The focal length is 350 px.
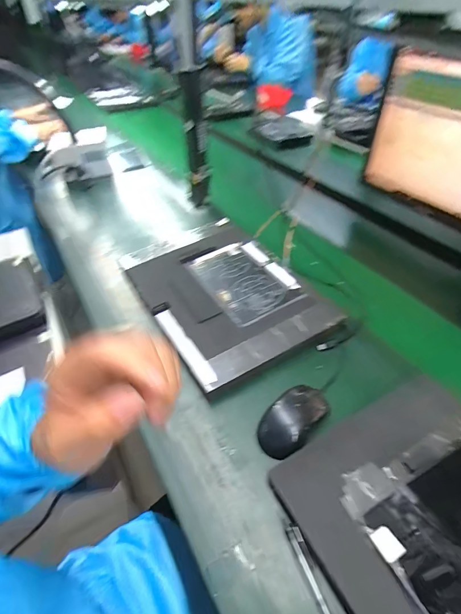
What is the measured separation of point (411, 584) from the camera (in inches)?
12.35

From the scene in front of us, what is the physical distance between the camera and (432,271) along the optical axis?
0.971 m

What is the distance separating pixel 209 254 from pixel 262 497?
17.22 inches

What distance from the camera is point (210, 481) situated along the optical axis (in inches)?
16.42

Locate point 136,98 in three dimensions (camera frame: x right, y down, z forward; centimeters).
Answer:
(-42.0, -93.3, 154.3)

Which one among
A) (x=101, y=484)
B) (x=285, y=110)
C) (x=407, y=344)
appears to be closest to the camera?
(x=407, y=344)

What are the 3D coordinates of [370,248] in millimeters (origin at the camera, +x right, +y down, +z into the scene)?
(399, -166, 983)

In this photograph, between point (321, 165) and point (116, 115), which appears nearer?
point (321, 165)

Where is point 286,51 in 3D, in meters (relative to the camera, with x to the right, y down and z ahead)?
(0.281, -1.284, 1.735)

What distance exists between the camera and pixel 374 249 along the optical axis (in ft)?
3.222

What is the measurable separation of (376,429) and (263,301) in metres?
0.261

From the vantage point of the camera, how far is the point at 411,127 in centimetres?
70.6

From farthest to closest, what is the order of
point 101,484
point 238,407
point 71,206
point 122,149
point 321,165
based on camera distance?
point 321,165 → point 122,149 → point 71,206 → point 101,484 → point 238,407

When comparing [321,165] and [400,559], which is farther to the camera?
[321,165]

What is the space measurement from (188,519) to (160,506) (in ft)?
0.802

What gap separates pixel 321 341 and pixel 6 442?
0.421 metres

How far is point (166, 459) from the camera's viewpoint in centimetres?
41.6

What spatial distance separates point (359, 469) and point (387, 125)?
68.5 cm

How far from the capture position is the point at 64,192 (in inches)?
40.81

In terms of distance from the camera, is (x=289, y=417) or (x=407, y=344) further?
(x=407, y=344)

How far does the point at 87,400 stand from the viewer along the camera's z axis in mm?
192

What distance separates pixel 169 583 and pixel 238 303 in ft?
1.356

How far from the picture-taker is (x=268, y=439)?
436 mm
